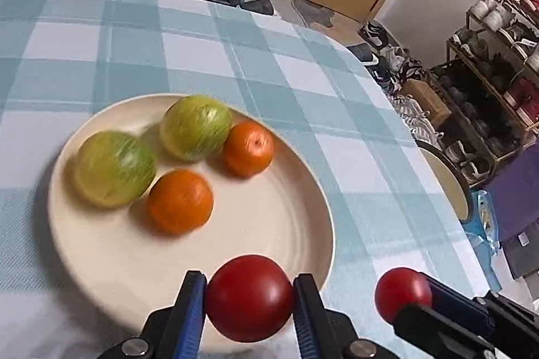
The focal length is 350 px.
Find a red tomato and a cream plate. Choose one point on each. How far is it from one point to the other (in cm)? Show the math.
Red tomato: pixel (250, 292), depth ≈ 11.0 cm
Cream plate: pixel (132, 270), depth ≈ 19.8 cm
Gap across the image ≈ 7.3 cm
Depth gap = 19.8 - 11.0 = 8.8 cm
Distance = √(gap across the image² + depth gap²) = √(7.3² + 8.8²) = 11.4 cm
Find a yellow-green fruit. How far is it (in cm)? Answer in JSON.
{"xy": [113, 168], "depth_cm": 18.6}
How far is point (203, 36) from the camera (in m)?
0.395
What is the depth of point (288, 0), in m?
1.958
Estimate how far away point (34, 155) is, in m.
0.215
